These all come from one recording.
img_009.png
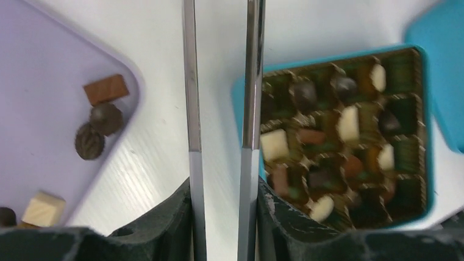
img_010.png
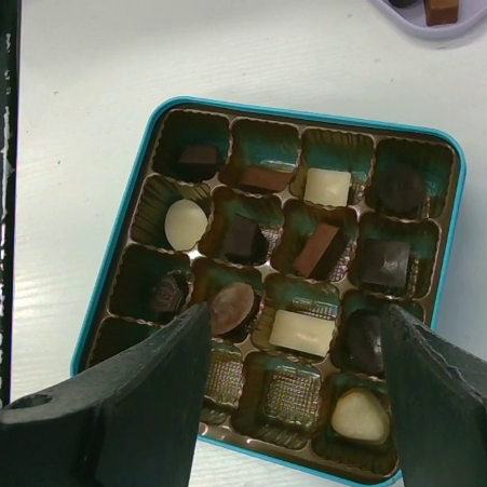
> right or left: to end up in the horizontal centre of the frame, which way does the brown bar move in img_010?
Left.
